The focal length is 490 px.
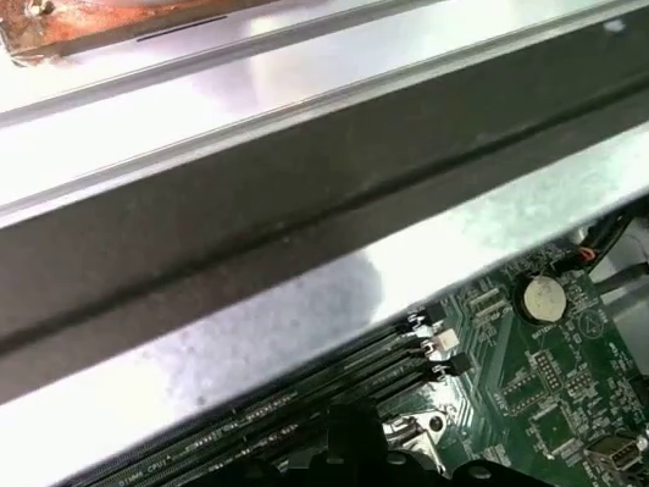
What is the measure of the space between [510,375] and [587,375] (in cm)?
3.7

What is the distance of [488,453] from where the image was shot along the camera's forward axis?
0.19 meters

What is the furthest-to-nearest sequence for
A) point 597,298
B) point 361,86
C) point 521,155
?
point 361,86
point 597,298
point 521,155

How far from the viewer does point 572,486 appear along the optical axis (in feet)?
0.64

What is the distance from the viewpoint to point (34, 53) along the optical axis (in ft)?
0.67

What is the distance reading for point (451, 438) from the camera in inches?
7.41

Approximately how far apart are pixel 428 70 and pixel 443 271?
22.9 cm

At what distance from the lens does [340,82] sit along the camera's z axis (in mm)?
237

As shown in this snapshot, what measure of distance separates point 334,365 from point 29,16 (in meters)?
0.20

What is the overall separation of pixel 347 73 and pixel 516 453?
0.19 meters

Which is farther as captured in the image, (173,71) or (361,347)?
(173,71)

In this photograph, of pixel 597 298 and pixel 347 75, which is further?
pixel 347 75

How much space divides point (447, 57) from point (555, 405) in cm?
17.5

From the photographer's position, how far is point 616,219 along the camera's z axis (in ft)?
0.77

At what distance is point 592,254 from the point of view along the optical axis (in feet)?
0.64

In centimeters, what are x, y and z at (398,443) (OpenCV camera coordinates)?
(2.7, 7.4, 18.0)

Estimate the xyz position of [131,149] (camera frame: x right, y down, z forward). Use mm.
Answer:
(-85, -41, 211)

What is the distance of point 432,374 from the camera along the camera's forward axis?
0.19 meters

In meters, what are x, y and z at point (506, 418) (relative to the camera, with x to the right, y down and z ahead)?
(0.073, 0.070, 0.194)

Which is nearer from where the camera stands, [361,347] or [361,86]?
[361,347]

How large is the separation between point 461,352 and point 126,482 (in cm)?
13.2

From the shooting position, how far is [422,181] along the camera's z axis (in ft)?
0.14

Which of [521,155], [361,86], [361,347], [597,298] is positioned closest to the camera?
[521,155]
